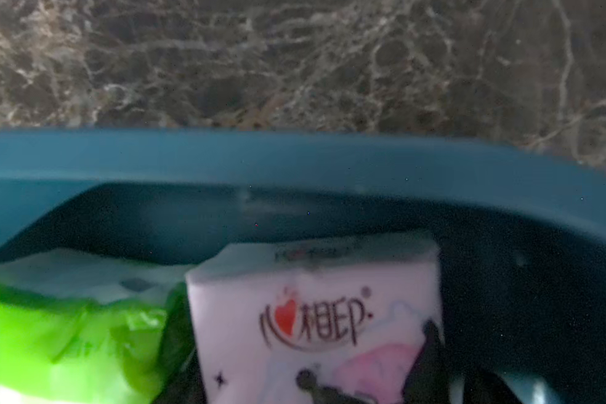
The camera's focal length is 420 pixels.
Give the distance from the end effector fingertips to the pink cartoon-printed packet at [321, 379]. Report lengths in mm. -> Something like 27 millimeters.
